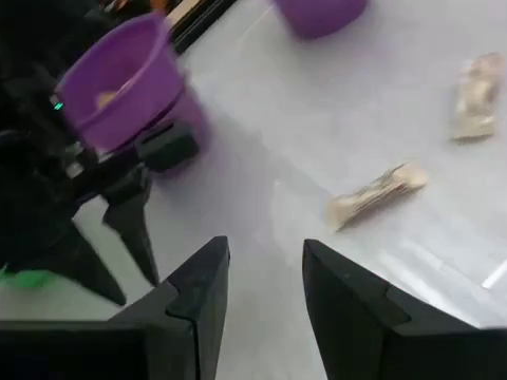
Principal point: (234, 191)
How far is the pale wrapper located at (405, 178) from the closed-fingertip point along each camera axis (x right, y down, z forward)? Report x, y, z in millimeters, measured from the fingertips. (123, -29, 162)
